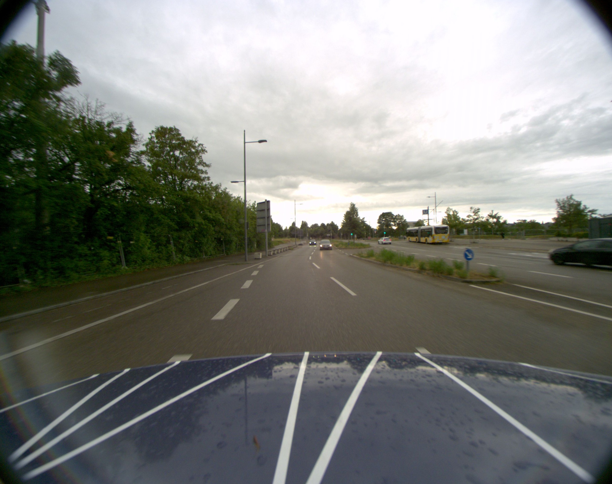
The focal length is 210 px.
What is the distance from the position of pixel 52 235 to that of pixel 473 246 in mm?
38519

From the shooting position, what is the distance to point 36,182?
266 inches

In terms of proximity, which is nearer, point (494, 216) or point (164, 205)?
point (164, 205)

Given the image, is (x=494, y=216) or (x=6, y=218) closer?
(x=6, y=218)

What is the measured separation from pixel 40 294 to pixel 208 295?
5.34 m

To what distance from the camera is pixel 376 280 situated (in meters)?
8.49

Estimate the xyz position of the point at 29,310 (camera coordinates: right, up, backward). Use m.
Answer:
(-6.79, -1.63, -5.26)

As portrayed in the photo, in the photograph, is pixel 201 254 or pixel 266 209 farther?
pixel 266 209

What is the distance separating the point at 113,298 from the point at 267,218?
601 inches

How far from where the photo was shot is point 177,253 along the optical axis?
1428 centimetres

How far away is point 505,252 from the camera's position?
68.5 feet

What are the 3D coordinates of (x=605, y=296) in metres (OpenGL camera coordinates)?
(8.02, -1.38, -5.77)

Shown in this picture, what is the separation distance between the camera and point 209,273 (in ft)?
38.4

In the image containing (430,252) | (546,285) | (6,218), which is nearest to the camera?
(6,218)

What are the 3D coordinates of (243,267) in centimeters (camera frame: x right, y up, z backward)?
(-410, -148, -1387)

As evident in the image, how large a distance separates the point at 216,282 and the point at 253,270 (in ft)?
12.4

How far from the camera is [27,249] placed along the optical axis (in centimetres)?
707

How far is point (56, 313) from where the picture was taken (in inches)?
205

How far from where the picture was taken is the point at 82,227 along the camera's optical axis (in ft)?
31.4

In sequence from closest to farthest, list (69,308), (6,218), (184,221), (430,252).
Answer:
(69,308), (6,218), (184,221), (430,252)

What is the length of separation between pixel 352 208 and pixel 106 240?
102ft

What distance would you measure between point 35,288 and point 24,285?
0.26 metres

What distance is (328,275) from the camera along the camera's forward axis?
9890 millimetres
